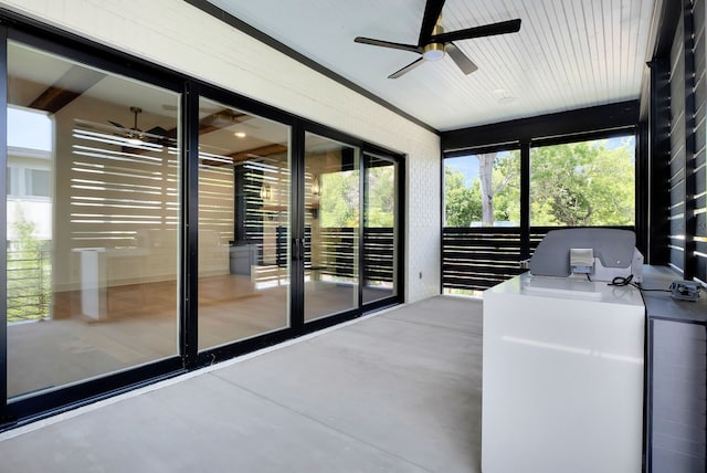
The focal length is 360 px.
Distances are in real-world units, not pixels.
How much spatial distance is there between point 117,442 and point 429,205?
5.48 metres

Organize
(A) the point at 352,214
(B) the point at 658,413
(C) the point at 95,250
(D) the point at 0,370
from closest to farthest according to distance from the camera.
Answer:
(B) the point at 658,413 < (D) the point at 0,370 < (C) the point at 95,250 < (A) the point at 352,214

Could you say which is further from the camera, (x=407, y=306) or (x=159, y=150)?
(x=407, y=306)

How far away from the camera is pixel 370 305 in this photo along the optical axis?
5.25m

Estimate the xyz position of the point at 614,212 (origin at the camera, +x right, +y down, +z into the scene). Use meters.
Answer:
(3.88, -0.35, 5.37)

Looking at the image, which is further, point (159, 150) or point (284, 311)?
point (284, 311)

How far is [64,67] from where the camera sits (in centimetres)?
247

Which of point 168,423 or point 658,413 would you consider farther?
point 168,423

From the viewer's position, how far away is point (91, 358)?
106 inches

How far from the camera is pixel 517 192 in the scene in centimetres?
604

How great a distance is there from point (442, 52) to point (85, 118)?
298cm

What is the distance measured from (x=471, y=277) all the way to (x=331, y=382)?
439cm

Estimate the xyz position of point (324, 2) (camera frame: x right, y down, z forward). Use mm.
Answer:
(-247, -1972, 3053)

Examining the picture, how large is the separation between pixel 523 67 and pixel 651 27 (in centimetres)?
118

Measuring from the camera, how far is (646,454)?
1.31m

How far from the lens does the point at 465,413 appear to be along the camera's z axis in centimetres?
233

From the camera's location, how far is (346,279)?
4898mm

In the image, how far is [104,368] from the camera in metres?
2.65

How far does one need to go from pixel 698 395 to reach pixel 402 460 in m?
1.27

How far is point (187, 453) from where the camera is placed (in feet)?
6.24

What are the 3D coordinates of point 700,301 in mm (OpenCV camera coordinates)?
(1459, 271, 1520)

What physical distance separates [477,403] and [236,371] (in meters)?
1.90

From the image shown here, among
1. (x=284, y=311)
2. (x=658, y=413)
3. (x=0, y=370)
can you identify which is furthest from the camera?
(x=284, y=311)
